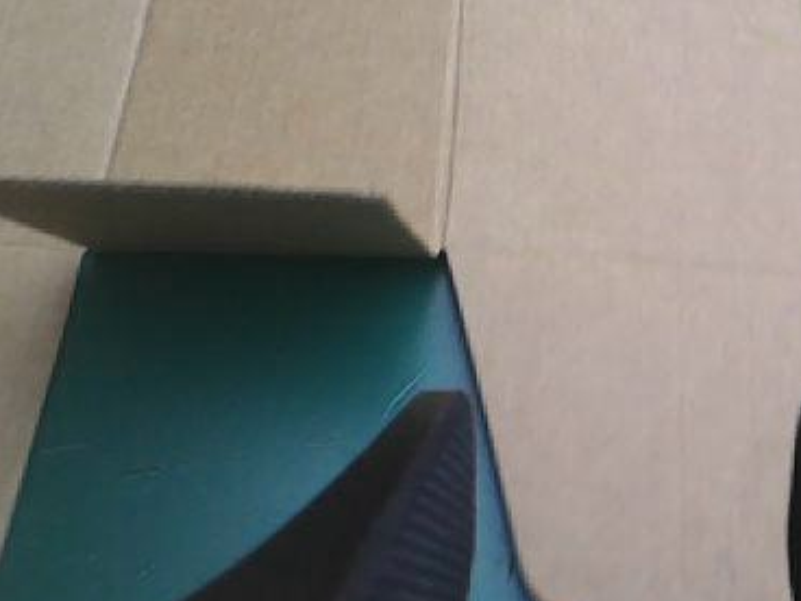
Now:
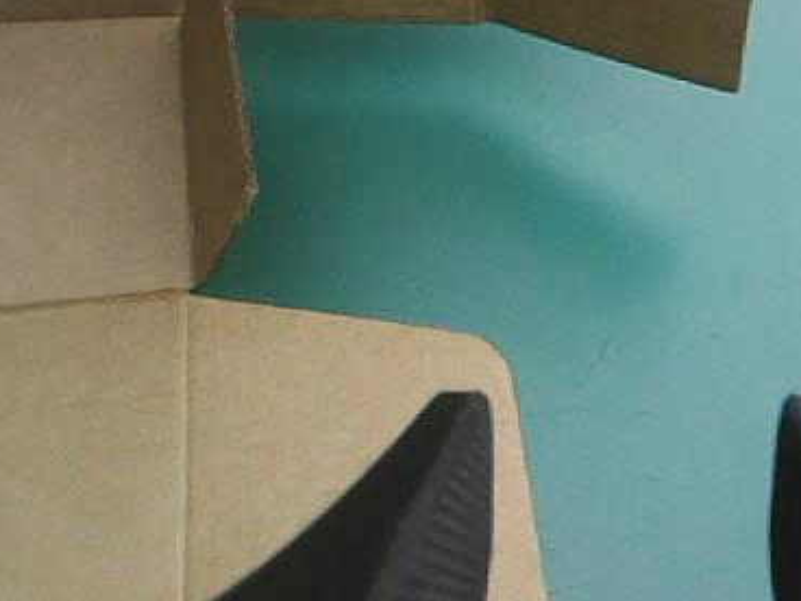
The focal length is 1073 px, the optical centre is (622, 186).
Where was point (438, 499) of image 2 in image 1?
on the gripper
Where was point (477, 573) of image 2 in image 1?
on the gripper
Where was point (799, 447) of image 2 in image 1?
on the gripper
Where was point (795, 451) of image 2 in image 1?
on the gripper
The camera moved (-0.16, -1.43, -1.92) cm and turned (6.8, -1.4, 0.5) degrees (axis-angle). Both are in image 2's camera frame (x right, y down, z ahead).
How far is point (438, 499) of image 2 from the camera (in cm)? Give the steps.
Match in image 1: it moves with the camera, so can't triangulate
Depth: about 9.3 cm
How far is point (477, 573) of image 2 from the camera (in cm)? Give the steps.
Match in image 1: it moves with the camera, so can't triangulate
Depth: about 11.2 cm
